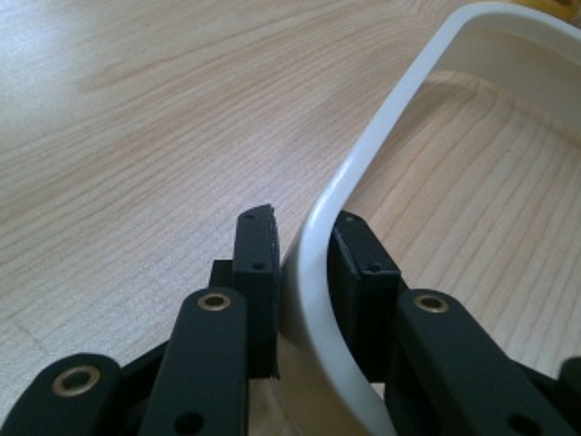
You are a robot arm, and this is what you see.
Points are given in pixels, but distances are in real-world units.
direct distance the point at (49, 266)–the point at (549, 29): 18.8 cm
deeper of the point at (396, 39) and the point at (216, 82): the point at (396, 39)
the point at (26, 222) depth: 10.2 cm
